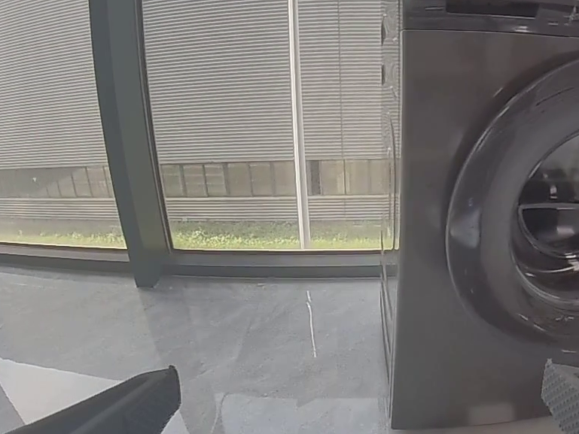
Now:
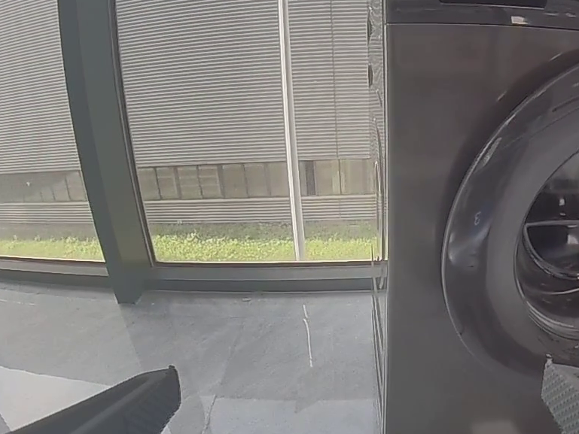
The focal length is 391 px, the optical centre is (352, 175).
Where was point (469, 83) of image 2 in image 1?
[470, 80]
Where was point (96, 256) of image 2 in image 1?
[115, 244]
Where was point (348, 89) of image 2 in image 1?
[354, 87]
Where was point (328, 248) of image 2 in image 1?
[334, 244]
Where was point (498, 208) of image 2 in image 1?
[494, 187]
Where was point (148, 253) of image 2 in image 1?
[166, 241]
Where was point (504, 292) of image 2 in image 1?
[500, 268]
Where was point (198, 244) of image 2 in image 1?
[208, 238]
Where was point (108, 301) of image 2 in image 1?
[126, 286]
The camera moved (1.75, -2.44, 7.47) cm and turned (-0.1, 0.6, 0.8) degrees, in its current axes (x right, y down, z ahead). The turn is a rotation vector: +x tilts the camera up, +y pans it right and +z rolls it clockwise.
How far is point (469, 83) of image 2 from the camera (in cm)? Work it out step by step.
Match in image 1: (470, 80)
Lens distortion: small
With the camera's turn undone = (470, 80) rotated by (0.1, -0.6, -0.8) degrees = (464, 78)
Shift in x = 464 - 469 = -5 px, too small to triangulate
Estimated depth ≈ 38.8 cm
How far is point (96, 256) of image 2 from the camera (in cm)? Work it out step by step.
Match in image 1: (115, 244)
Lens distortion: too large to triangulate
Estimated depth ≈ 118.4 cm
